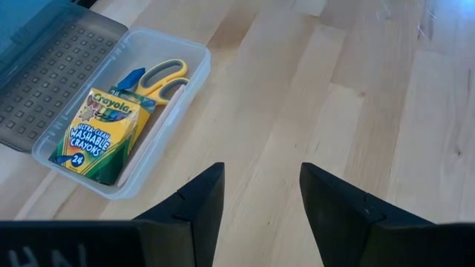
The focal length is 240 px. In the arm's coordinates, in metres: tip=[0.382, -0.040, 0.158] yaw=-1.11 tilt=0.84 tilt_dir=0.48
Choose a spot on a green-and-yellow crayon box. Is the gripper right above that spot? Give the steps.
Green-and-yellow crayon box: pixel (91, 152)
Spot straight below the gripper: (254, 227)
Offset right in the picture ≈ -0.182 m
Offset up in the picture ≈ 0.077 m
Picture right, in the arm's axes = (cos(yaw), sin(yaw)) = (cos(-1.11), sin(-1.11)) = (0.445, -0.896)
Picture up, in the arm's axes = (-sin(yaw), cos(yaw)) = (0.896, 0.445)
Move = offset right × picture right + offset up × picture up = -0.182 × (0.445, -0.896) + 0.077 × (0.896, 0.445) = (-0.012, 0.197) m
New position = tip + move = (0.382, -0.040) + (-0.012, 0.197) = (0.370, 0.157) m
Distance to move = √((-0.012)² + 0.197²) = 0.197 m
Lined up (within 0.02 m)? 0.197 ≥ 0.02, so no
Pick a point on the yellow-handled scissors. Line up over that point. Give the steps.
Yellow-handled scissors: pixel (154, 90)
Spot straight below the gripper: (254, 227)
Offset right in the picture ≈ -0.131 m
Offset up in the picture ≈ 0.174 m
Picture right, in the arm's axes = (cos(yaw), sin(yaw)) = (cos(-1.11), sin(-1.11)) = (0.445, -0.896)
Picture up, in the arm's axes = (-sin(yaw), cos(yaw)) = (0.896, 0.445)
Move = offset right × picture right + offset up × picture up = -0.131 × (0.445, -0.896) + 0.174 × (0.896, 0.445) = (0.098, 0.195) m
New position = tip + move = (0.382, -0.040) + (0.098, 0.195) = (0.480, 0.155) m
Distance to move = √(0.098² + 0.195²) = 0.218 m
Lined up to begin with (within 0.02 m)? 0.218 ≥ 0.02, so no
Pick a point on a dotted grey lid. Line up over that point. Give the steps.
Dotted grey lid: pixel (37, 93)
Spot straight below the gripper: (254, 227)
Offset right in the picture ≈ -0.304 m
Offset up in the picture ≈ 0.180 m
Picture right, in the arm's axes = (cos(yaw), sin(yaw)) = (cos(-1.11), sin(-1.11)) = (0.445, -0.896)
Picture up, in the arm's axes = (-sin(yaw), cos(yaw)) = (0.896, 0.445)
Move = offset right × picture right + offset up × picture up = -0.304 × (0.445, -0.896) + 0.180 × (0.896, 0.445) = (0.026, 0.352) m
New position = tip + move = (0.382, -0.040) + (0.026, 0.352) = (0.408, 0.312) m
Distance to move = √(0.026² + 0.352²) = 0.353 m
Lined up to begin with (within 0.02 m)? 0.353 ≥ 0.02, so no
